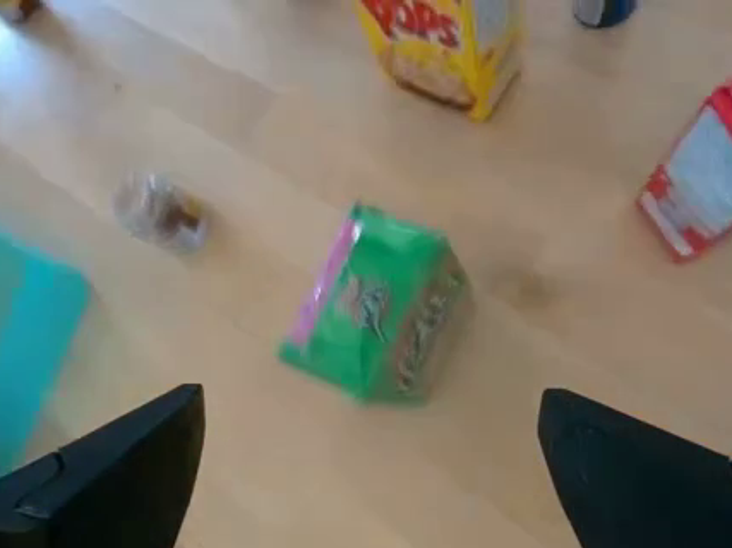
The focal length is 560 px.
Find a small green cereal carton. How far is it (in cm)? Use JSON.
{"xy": [366, 341], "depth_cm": 20.8}
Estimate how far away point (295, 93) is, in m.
0.375
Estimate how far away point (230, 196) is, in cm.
38.0
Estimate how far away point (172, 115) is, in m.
0.406
